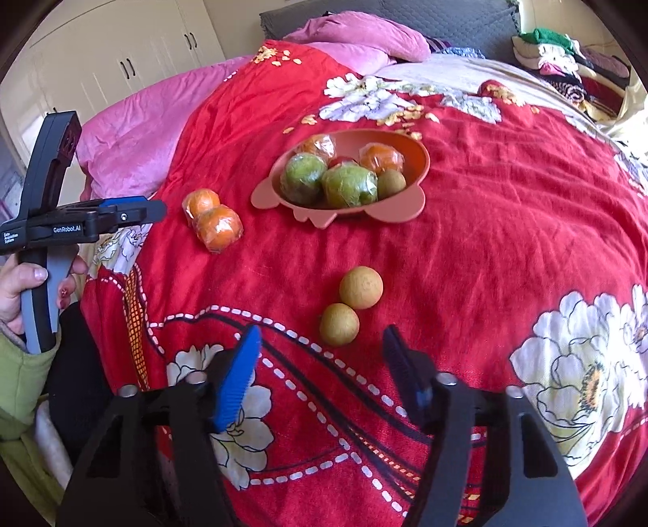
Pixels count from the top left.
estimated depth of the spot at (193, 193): 8.9 in
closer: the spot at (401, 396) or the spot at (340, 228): The spot at (401, 396)
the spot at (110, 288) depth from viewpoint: 9.0 in
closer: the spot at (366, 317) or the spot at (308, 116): The spot at (366, 317)
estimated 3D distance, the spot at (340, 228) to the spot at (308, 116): 9.8 in
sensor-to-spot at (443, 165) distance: 7.9 in
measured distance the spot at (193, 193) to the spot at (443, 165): 9.8 in
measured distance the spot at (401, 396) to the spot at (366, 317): 2.4 in
